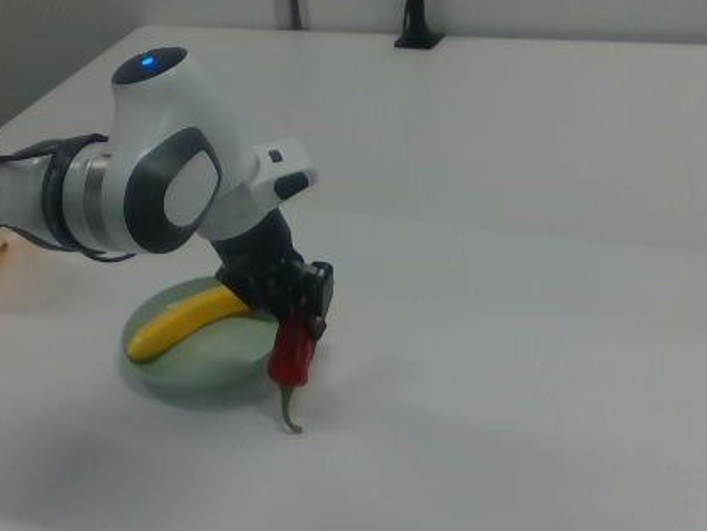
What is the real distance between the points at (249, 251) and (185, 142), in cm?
15.6
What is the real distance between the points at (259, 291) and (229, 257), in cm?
7.7
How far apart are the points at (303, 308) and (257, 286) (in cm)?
5.1
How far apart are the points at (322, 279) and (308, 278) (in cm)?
1.7
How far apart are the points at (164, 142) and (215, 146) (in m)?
0.061
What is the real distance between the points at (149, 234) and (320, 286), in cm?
22.1
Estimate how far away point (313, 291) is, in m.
1.004
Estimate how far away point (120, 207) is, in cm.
82.2
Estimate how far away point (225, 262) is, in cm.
99.2
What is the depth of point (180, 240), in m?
0.858
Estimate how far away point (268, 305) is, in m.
1.064
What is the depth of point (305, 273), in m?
1.001
